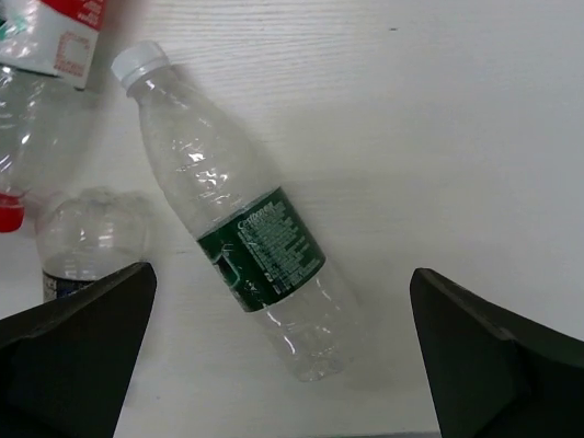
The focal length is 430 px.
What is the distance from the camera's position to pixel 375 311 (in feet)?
1.03

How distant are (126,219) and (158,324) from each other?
0.306ft

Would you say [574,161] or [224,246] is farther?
[574,161]

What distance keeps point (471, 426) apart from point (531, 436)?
26 millimetres

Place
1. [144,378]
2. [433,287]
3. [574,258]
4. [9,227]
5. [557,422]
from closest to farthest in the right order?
[557,422] → [433,287] → [9,227] → [574,258] → [144,378]

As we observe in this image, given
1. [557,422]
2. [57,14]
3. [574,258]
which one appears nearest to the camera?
[557,422]

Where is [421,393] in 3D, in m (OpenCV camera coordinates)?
(0.100, 0.135, 0.324)

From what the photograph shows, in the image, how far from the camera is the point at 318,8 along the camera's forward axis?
0.28m

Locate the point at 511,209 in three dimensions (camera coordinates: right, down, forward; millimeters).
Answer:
(155, -7, 299)

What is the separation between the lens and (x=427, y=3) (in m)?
0.28

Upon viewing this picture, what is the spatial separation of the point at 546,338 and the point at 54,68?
0.877ft

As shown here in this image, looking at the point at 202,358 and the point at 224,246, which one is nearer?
the point at 224,246

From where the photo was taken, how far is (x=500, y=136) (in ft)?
0.95

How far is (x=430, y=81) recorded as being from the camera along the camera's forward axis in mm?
287

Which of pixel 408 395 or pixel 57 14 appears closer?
pixel 57 14

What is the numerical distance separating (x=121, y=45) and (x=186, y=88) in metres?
0.05

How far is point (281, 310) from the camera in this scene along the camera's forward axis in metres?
0.26

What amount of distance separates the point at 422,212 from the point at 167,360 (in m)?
0.22

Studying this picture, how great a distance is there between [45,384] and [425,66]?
0.910 ft

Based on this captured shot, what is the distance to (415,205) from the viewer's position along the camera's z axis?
0.30 m

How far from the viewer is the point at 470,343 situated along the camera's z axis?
9.6 cm

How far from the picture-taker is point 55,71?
0.24 metres

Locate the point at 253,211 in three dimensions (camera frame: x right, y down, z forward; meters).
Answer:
(-0.022, -0.004, 0.245)
